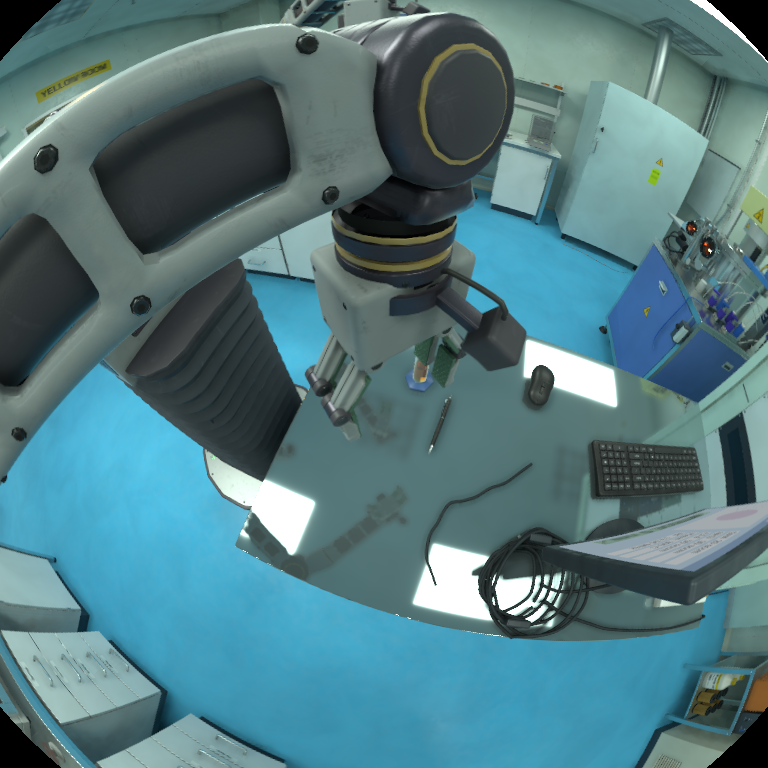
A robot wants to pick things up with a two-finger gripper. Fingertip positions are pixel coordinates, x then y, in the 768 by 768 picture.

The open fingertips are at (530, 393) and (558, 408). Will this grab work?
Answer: No

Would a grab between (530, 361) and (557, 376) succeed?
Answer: No

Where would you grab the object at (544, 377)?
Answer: [[525, 382], [553, 393]]

